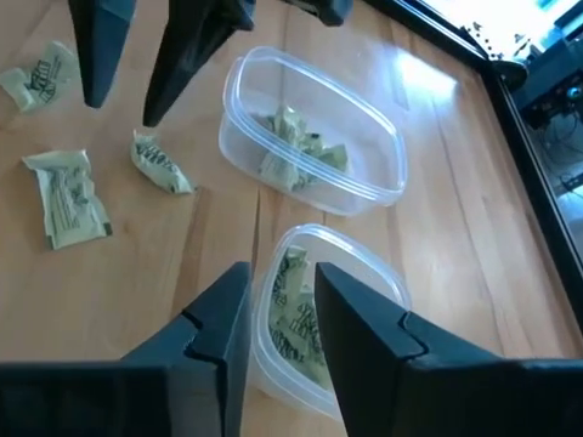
So how far away from us is point 569,140 in this picture?
Answer:
Close to 327.2 centimetres.
I'd like the distance from the camera to point 156,210.
Answer:
It's about 22.9 centimetres away.
Work out how far point 52,199 is from the camera's viewpoint.
Answer:
19.5 centimetres or so.
How far is point 346,244 from me, looking through this camera?
Answer:
Approximately 21.9 centimetres.
Which is nearer in depth, point 386,143 or point 86,28?
Answer:
Point 86,28 is closer.
does point 447,114 exceed 120 centimetres in distance from the camera
Write 1 for yes and 0 for no.
Answer:
0
